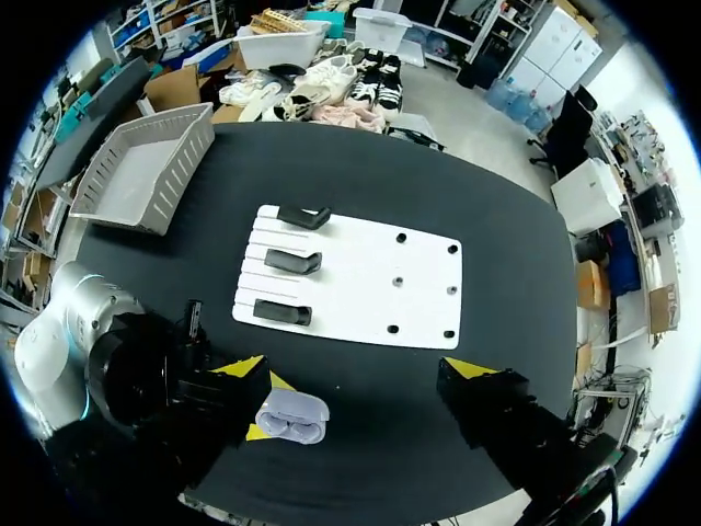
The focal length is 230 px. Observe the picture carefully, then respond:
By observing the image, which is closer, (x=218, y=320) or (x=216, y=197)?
(x=218, y=320)

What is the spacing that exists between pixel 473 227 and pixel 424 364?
0.233 m

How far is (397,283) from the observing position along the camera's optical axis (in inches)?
11.32

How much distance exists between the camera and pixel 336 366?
26.9 cm

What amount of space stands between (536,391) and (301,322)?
43.4cm

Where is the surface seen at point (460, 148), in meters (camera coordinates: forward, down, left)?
(1.459, -0.979, -0.813)

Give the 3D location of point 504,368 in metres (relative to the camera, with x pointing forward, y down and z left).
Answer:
(0.295, 0.151, -0.241)

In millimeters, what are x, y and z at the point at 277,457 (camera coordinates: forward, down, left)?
(226, 246, 104)

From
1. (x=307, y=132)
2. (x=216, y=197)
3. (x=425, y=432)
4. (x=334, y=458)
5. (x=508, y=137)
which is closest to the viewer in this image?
(x=334, y=458)

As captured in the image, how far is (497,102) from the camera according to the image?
5.528 feet

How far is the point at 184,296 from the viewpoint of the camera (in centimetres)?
25.9

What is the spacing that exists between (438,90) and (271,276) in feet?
8.289

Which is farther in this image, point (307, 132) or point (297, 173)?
point (307, 132)

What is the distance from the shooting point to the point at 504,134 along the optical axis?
5.417 ft

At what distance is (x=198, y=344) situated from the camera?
146 millimetres

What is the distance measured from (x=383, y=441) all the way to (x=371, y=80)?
3.427ft

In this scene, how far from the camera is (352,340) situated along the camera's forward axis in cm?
27.2

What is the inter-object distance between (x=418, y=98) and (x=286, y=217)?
6.919 feet

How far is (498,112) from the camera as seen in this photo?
1.777 m

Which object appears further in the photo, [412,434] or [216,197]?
[216,197]

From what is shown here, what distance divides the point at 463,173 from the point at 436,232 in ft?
0.521

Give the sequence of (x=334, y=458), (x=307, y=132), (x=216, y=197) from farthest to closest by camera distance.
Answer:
(x=307, y=132), (x=216, y=197), (x=334, y=458)

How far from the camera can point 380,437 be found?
0.252 metres
